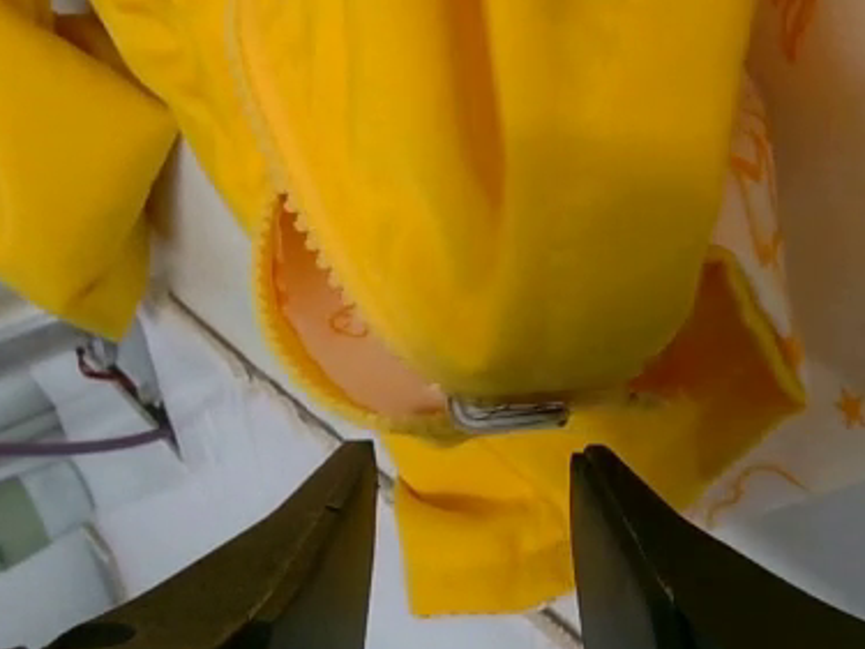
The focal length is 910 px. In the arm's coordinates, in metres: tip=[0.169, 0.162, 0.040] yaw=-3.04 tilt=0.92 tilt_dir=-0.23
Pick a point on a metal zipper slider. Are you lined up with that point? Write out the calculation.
Metal zipper slider: pixel (508, 414)
Spot straight below the gripper: (599, 392)
Error right in the image ≈ 0.012 m, ignoring height (the point only appears left of the landing spot because of the viewpoint)
Error up in the image ≈ 0.020 m, ignoring height (the point only appears below the landing spot because of the viewpoint)
Image right, in the arm's axes = (cos(yaw), sin(yaw)) = (cos(-3.04), sin(-3.04)) = (-0.995, -0.101)
Image up, in the arm's axes = (-sin(yaw), cos(yaw)) = (0.101, -0.995)
Move = error right × image right + error up × image up = 0.012 × (-0.995, -0.101) + 0.020 × (0.101, -0.995) = (-0.010, -0.021) m
Goal = tip + move = (0.169, 0.162) + (-0.010, -0.021) = (0.159, 0.141) m
Length of the move = √((-0.010)² + (-0.021)²) = 0.023 m
Lined up (within 0.02 m)? 0.023 ≥ 0.02, so no
